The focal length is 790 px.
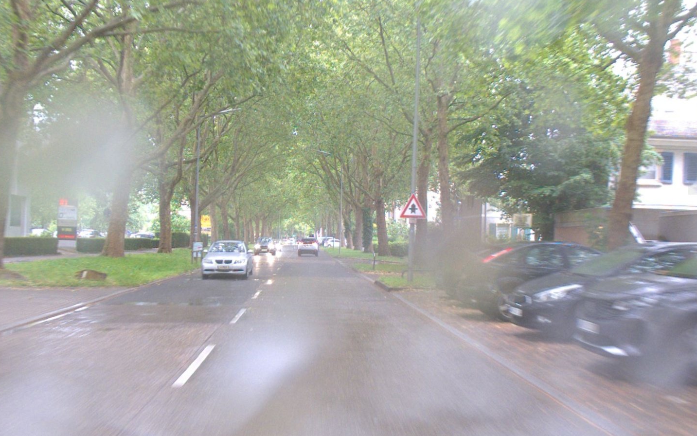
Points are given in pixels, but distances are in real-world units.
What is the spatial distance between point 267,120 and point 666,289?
184ft

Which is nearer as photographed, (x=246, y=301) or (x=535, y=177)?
(x=246, y=301)

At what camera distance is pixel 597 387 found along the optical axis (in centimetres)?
817

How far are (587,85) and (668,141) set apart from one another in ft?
43.7

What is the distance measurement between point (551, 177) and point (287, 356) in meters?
31.0

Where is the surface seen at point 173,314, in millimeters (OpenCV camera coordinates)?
(-3405, 1791, 15150)

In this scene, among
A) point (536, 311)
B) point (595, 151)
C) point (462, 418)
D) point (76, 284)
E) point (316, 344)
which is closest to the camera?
point (462, 418)

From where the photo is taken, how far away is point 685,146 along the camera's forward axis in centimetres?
3921

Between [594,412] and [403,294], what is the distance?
14069mm

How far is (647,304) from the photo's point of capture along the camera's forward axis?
27.9 ft

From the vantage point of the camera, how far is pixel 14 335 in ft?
40.1

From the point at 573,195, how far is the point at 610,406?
2868cm

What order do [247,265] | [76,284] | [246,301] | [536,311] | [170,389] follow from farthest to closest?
[247,265], [76,284], [246,301], [536,311], [170,389]

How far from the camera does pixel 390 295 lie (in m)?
21.6

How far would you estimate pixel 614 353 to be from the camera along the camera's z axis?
8731mm

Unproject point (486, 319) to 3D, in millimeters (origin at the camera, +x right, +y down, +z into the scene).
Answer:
(2588, 1820, 14757)

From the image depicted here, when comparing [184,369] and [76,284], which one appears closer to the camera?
[184,369]

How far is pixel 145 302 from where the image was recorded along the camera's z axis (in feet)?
61.6

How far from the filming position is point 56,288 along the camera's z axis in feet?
68.3

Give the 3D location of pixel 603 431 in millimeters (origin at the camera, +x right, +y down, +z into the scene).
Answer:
(2073, 1659, 6408)

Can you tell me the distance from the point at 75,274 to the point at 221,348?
1659 cm

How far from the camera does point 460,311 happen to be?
16.3m

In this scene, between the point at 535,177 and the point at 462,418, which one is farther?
the point at 535,177
